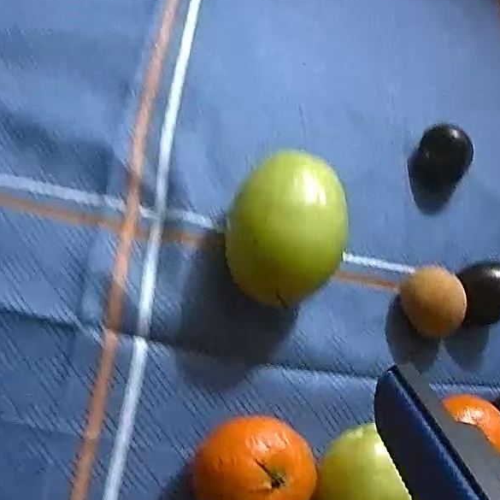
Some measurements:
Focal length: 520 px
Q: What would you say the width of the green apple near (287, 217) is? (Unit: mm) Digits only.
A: 38
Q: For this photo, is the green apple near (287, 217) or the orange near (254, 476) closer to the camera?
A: orange
